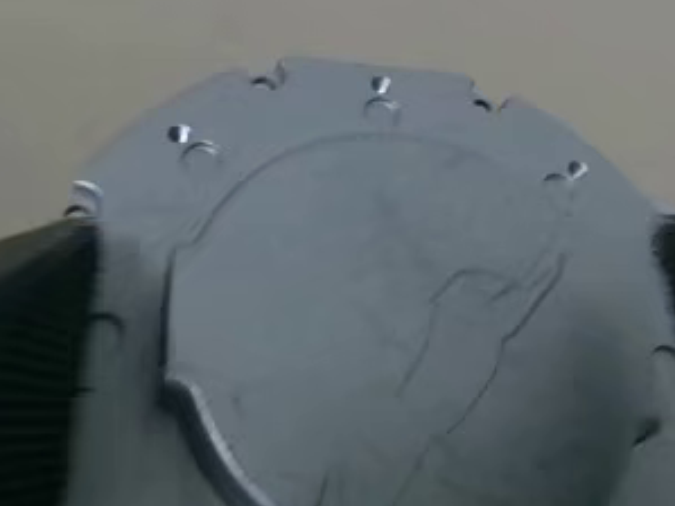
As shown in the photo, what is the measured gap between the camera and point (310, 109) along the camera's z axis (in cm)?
11.7

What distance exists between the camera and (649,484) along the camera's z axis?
0.330ft

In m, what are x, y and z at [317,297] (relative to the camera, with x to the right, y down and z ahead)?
(-0.002, 0.005, 0.097)

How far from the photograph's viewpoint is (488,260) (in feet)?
0.338

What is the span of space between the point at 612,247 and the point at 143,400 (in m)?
0.058

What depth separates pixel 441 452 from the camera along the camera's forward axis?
91 millimetres

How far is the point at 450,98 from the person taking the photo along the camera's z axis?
0.402 feet

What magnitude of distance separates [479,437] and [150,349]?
0.036 m

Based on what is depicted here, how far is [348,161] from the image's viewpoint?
10.7 centimetres

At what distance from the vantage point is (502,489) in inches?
3.57

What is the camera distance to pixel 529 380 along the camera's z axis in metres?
0.097

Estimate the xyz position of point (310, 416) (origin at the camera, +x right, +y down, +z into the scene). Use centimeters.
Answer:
(-0.3, 1.6, 9.0)

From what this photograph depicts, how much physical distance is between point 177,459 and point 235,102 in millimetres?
47

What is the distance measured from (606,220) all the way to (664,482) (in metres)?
0.032

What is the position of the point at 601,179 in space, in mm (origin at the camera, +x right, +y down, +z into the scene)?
(35, -10, 120)

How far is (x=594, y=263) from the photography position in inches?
4.19

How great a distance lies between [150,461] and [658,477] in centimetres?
5.4
